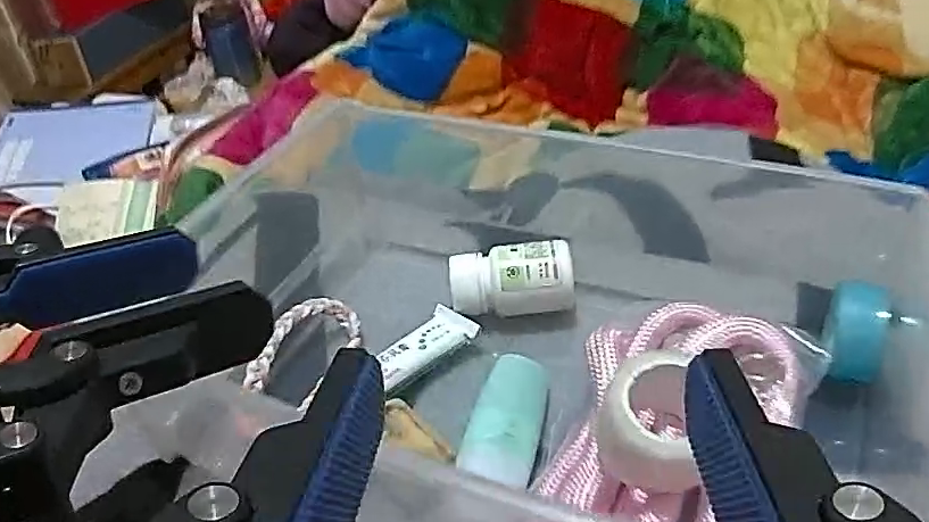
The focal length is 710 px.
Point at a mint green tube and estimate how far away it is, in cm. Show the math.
Position in the image: (504, 419)
Edges: (473, 407), (544, 431)
Apparent size = sqrt((544 - 473)**2 + (431 - 407)**2) = 75 px
Real size ~ 2.6 cm
Distance = focal length * real size / apparent size = 710 * 2.6 / 75 = 24.6 cm
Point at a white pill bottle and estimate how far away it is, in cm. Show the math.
Position in the image: (516, 279)
Edges: (449, 287), (573, 274)
Apparent size = sqrt((573 - 449)**2 + (287 - 274)**2) = 125 px
Real size ~ 5.0 cm
Distance = focal length * real size / apparent size = 710 * 5.0 / 125 = 28.4 cm
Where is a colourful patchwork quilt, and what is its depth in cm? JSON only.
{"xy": [724, 43], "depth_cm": 75.9}
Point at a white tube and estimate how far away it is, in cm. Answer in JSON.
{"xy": [424, 344], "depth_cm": 26.5}
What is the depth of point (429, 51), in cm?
71.4
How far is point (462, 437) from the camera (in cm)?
24.3
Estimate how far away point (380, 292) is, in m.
0.314
